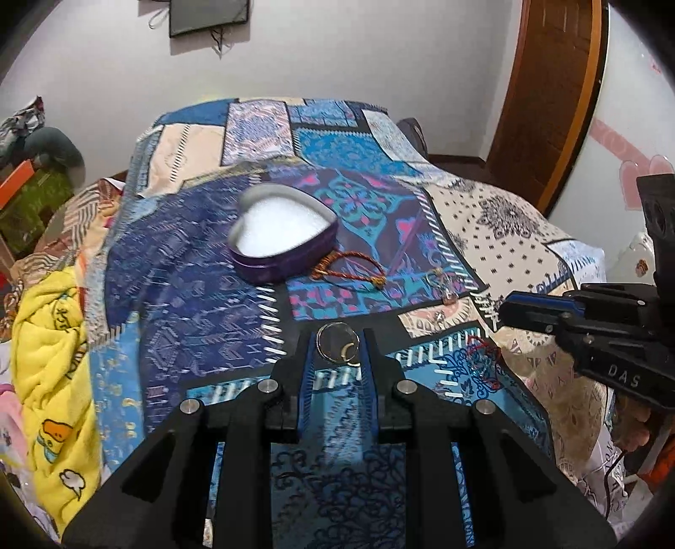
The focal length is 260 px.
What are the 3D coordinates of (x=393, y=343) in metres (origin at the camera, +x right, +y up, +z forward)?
(0.043, -0.055, 0.193)

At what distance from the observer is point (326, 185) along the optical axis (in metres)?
0.30

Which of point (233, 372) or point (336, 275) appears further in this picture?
point (336, 275)

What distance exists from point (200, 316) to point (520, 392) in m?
0.27

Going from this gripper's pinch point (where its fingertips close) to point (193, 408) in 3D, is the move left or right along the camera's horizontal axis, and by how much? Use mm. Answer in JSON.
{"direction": "left", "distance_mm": 43}

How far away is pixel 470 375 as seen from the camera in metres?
0.17

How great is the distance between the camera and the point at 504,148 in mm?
1603

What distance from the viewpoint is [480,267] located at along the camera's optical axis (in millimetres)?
262

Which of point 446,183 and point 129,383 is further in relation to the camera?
point 446,183

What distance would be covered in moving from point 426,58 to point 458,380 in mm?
1808

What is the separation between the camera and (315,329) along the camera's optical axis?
19.2 centimetres

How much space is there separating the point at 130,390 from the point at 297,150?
0.56 m

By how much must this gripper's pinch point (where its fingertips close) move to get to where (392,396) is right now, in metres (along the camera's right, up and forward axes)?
(0.017, -0.004, -0.057)

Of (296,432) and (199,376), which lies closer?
(296,432)

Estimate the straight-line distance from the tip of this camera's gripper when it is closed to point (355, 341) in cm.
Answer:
6.3

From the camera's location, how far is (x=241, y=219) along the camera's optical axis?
22.8cm

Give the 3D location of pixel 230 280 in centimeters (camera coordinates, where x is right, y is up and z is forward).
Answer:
(-9.4, -0.8, 21.2)

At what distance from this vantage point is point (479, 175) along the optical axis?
1823mm

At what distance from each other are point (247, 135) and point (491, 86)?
2.02 m

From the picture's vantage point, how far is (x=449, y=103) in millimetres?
1460

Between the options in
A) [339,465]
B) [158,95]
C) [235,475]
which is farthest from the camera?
[158,95]

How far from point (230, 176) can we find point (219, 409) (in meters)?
0.30

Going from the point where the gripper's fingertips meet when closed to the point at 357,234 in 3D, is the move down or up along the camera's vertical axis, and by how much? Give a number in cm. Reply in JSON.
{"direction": "up", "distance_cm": 7.3}

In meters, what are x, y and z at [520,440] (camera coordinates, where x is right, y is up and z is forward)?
(0.048, -0.044, 0.045)

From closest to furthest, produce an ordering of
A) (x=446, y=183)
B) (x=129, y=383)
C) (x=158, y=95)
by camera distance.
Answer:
(x=129, y=383)
(x=446, y=183)
(x=158, y=95)

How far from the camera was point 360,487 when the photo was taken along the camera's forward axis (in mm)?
113

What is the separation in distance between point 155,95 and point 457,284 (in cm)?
154.1
